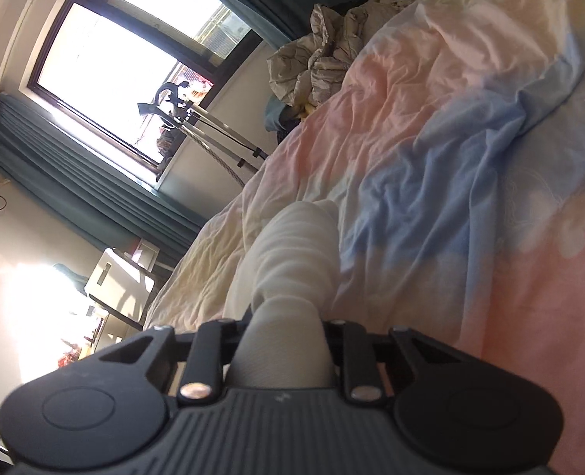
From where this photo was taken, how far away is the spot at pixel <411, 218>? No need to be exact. It's about 25cm away.
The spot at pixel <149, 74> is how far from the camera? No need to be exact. Close to 149cm.
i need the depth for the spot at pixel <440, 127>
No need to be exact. Around 27cm.
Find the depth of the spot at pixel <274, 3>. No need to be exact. It's 112cm away.
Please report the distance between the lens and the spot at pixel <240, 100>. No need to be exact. Around 154cm.
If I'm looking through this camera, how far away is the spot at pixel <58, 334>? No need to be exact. Its depth is about 110cm.
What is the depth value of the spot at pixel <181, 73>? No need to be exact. Estimated at 152cm.
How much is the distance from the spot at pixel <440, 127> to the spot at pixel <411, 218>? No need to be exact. The distance is about 11cm.
